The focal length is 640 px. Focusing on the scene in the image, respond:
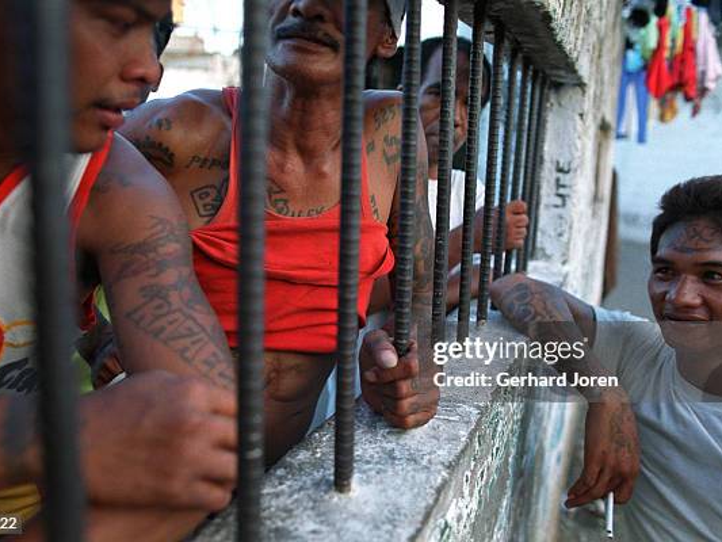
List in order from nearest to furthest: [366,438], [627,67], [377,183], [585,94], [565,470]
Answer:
[366,438], [377,183], [585,94], [565,470], [627,67]

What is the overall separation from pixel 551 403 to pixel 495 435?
52.5 inches

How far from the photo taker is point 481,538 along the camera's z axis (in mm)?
1639

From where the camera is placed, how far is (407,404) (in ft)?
4.25

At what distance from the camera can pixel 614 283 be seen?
282 inches

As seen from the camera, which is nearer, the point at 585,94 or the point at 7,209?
the point at 7,209

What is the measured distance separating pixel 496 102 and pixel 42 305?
1669 mm

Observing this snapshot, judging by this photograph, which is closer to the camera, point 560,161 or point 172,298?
point 172,298

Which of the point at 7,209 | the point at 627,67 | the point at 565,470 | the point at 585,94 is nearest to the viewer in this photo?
the point at 7,209

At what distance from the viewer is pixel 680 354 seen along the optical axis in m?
2.20

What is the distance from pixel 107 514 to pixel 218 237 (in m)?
0.81

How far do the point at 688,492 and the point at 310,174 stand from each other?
5.26 ft

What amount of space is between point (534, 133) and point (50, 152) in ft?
8.35

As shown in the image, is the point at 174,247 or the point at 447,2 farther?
the point at 447,2

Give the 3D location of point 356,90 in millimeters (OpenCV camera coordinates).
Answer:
(-6, -262, 934)

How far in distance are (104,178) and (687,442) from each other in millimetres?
1950

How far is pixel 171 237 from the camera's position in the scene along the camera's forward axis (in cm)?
107

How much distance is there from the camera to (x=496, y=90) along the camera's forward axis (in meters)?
1.98

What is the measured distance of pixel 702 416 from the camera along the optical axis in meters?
2.10

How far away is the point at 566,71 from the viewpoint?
2857 mm

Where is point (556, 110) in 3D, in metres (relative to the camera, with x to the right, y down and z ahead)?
(0.98, -0.80, 3.26)

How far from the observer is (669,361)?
7.54ft

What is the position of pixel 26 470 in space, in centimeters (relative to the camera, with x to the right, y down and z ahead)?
(-37, 22, 71)
